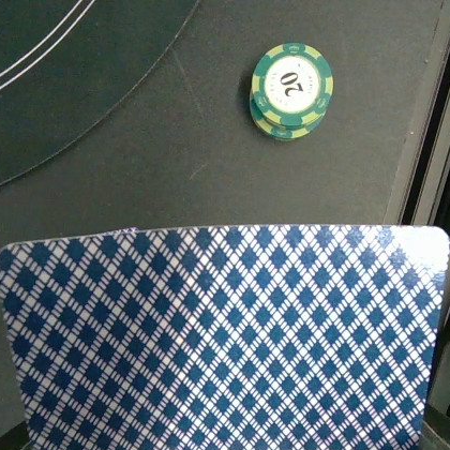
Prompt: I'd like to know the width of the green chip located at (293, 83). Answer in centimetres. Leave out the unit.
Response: 3.9

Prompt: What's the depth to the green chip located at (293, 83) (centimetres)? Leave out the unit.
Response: 20.6

